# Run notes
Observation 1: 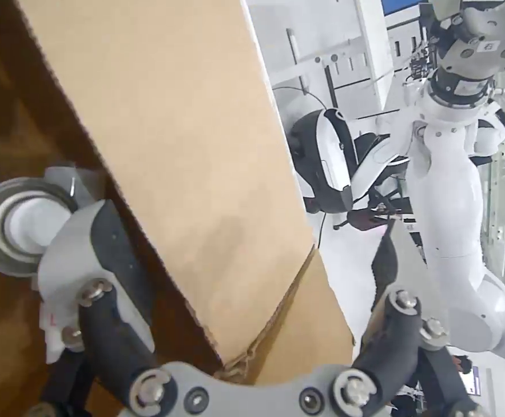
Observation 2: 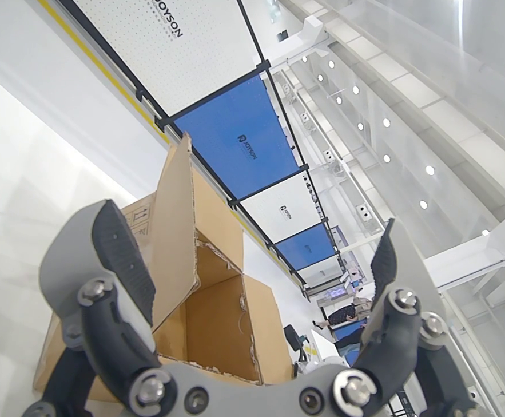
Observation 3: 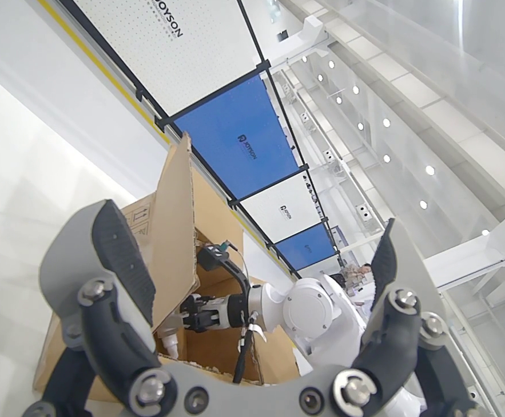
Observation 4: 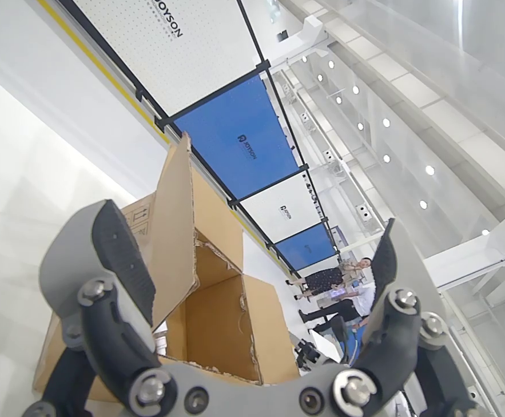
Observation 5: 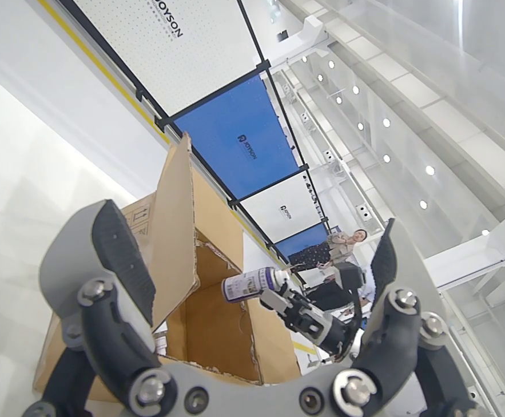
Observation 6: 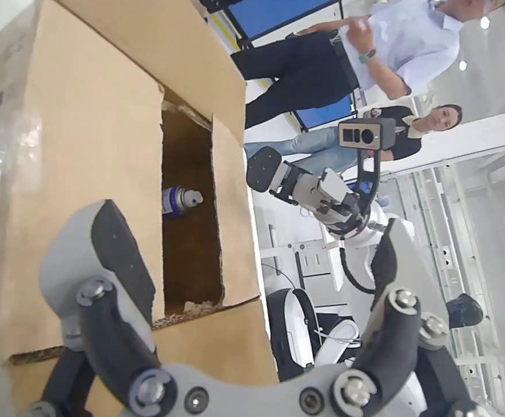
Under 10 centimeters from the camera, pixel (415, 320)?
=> Yep
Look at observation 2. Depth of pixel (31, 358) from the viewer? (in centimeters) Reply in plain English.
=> It's 30.6 centimeters away.
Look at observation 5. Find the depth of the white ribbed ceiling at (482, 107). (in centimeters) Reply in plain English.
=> About 440.3 centimeters.
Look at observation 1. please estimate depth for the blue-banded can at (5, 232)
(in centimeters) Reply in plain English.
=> It's 11.1 centimeters away.
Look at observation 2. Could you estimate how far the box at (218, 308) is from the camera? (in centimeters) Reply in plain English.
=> It's roughly 59.9 centimeters from the lens.
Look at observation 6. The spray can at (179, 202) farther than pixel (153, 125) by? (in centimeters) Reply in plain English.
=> Roughly 11.5 centimeters farther from the camera.
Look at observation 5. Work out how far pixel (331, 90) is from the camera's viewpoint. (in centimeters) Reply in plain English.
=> The depth is 758.1 centimeters.
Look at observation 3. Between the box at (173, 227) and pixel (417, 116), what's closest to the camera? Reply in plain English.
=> The box at (173, 227) sits closer.
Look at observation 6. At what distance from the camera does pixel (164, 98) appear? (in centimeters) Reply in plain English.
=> Approximately 30.1 centimeters.
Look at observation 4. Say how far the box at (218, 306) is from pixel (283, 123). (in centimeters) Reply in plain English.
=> Around 277.5 centimeters, point to point.
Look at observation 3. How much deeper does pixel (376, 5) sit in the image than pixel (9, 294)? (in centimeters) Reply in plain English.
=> 506.7 centimeters more distance.
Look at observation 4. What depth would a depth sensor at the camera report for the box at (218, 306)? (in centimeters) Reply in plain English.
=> 59.9 centimeters or so.
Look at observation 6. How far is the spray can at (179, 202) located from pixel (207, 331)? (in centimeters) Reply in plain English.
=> It's about 17.3 centimeters.
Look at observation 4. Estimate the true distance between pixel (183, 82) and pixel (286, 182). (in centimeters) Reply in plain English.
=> Somewhere around 180.2 centimeters.
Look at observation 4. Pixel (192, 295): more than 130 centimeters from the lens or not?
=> Nope
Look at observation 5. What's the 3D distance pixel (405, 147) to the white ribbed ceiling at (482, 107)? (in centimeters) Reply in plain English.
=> About 177.6 centimeters.
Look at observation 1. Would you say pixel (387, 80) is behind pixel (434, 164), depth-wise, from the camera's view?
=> Yep
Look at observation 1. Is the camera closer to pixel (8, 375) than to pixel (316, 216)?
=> Yep
